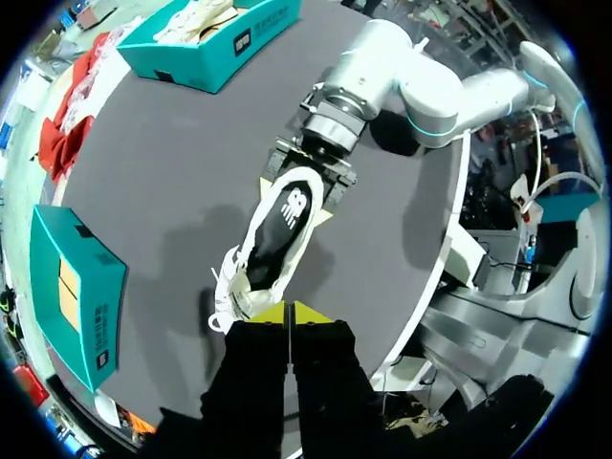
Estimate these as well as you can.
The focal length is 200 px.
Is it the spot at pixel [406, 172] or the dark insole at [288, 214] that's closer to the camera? the dark insole at [288, 214]
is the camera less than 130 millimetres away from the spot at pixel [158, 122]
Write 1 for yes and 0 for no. 0
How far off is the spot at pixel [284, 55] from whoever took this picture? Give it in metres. 0.348 metres
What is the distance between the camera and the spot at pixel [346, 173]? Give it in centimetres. 28.1 centimetres
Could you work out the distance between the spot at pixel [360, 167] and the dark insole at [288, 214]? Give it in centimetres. 17.6 centimetres
